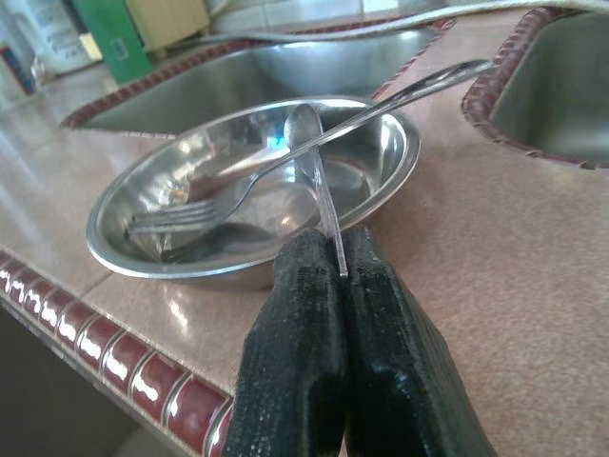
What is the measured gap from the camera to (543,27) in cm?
35.5

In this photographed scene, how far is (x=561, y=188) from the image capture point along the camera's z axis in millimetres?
152

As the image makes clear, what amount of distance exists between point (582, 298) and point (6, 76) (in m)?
0.77

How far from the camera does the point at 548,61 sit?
1.219 ft

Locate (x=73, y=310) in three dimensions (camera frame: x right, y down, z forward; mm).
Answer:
(-99, 37, 164)

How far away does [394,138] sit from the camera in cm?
18.0

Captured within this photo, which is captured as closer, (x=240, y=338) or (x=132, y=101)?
(x=240, y=338)

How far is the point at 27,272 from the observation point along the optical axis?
198 mm

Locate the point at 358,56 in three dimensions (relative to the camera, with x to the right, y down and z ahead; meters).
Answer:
(0.072, -0.226, 0.519)

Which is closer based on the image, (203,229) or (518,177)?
(518,177)

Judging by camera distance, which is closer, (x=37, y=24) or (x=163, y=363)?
(x=163, y=363)

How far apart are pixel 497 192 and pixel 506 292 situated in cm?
5.5

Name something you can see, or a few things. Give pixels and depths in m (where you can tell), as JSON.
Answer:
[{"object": "clear-handled spoon", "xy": [318, 181]}, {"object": "round steel bowl", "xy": [142, 249], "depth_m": 0.175}]

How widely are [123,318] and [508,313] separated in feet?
0.46

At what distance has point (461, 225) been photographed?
0.15 meters

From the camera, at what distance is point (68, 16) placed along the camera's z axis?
0.78m

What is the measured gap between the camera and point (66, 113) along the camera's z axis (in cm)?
49.5

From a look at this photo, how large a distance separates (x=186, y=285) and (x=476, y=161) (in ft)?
0.47
